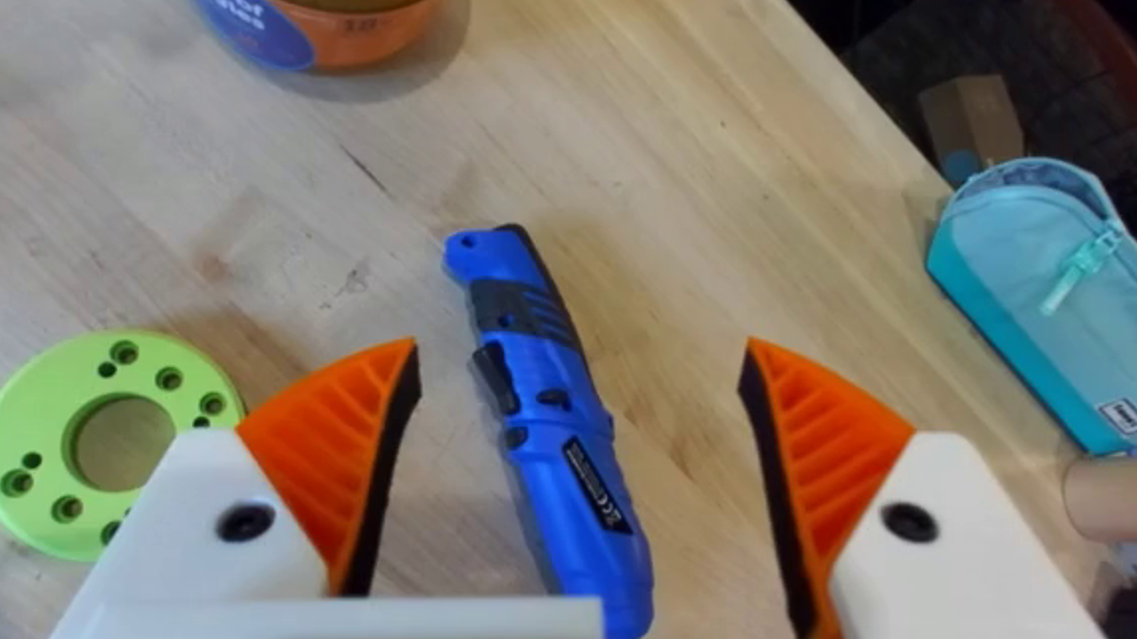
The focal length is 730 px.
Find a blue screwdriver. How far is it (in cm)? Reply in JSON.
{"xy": [552, 441], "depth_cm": 32.9}
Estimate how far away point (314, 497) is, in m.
0.125
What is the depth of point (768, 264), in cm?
44.2
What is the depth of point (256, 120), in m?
0.342
